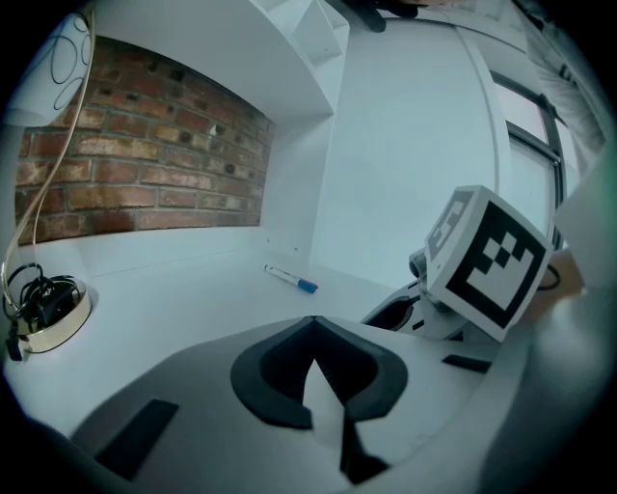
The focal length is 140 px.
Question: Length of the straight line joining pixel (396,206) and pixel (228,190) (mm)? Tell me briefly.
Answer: Around 542 mm, point to point.

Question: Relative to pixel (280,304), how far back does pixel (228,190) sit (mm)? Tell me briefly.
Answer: Estimated 224 mm.

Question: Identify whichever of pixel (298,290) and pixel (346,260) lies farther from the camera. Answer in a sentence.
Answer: I'd go with pixel (346,260).

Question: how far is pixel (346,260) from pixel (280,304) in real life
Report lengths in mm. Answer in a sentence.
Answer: The distance is about 268 mm.

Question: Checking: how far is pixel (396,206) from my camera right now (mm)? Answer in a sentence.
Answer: The camera is 367 mm from pixel (396,206).

